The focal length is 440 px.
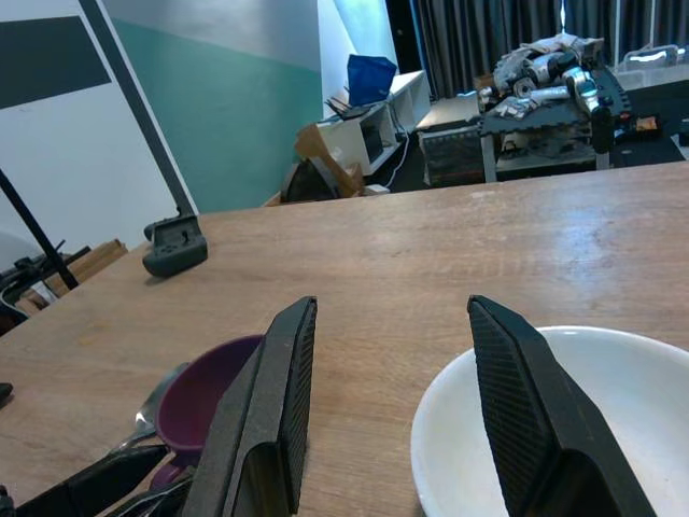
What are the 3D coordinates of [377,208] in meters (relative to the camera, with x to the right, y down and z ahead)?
(0.050, -0.062, 0.618)

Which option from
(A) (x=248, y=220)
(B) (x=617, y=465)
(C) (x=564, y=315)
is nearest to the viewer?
(B) (x=617, y=465)

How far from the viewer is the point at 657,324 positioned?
0.957ft

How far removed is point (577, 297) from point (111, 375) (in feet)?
1.412

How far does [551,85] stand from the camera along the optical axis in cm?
168.4

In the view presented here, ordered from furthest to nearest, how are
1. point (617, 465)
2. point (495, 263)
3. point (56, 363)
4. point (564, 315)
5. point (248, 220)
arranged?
point (248, 220) > point (56, 363) > point (495, 263) > point (564, 315) > point (617, 465)

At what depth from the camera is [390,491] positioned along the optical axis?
239 mm

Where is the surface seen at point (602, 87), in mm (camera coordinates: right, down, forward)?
(885, -556, 1463)

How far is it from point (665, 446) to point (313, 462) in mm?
187

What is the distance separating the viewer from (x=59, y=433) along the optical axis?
14.49 inches

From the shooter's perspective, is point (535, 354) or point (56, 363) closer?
point (535, 354)

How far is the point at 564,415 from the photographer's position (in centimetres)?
6.8

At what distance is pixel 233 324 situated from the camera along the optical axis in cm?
44.5

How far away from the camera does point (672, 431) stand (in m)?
0.205

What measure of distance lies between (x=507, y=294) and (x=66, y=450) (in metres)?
0.381

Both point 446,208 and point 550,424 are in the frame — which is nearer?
point 550,424

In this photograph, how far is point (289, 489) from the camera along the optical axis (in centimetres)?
7.2

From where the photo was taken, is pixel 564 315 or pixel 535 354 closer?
pixel 535 354

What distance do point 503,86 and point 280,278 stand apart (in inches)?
70.99

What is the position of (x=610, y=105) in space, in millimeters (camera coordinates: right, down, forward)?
(853, -465, 1366)

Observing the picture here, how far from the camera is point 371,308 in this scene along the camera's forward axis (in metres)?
0.402

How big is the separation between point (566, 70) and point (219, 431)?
1974 millimetres

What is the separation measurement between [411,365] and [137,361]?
0.932 ft
